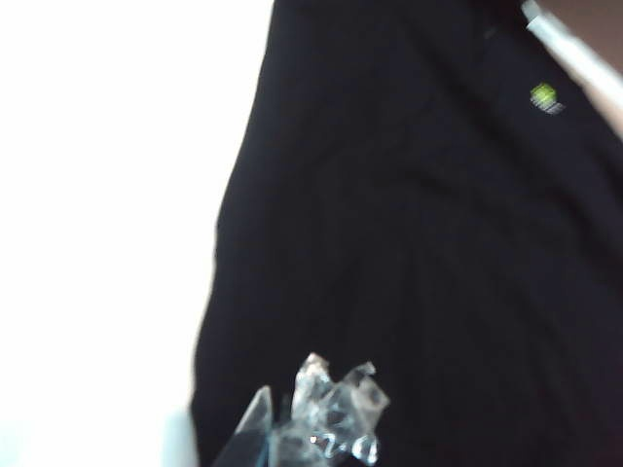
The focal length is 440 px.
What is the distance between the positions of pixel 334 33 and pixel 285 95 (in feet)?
0.307

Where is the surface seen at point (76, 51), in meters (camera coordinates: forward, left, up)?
(0.214, 0.118, 0.089)

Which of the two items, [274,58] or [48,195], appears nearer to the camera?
[48,195]

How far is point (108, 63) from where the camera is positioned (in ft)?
0.726

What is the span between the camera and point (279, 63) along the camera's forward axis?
0.294 m

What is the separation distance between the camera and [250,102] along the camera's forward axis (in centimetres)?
26.6

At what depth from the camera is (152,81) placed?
232 millimetres

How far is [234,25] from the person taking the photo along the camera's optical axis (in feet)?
0.932

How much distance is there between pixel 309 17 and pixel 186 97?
14.4 cm

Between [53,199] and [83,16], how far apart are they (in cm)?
10.7

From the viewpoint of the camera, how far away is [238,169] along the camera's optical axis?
246 mm

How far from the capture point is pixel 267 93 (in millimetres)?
277

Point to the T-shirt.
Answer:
(409, 244)

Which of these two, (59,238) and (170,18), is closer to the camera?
(59,238)

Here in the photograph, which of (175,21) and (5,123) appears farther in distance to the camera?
(175,21)

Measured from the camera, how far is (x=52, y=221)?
17.7cm

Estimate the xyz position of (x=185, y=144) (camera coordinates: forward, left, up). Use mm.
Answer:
(227, 69, 46)

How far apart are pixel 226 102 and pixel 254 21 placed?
0.262 feet
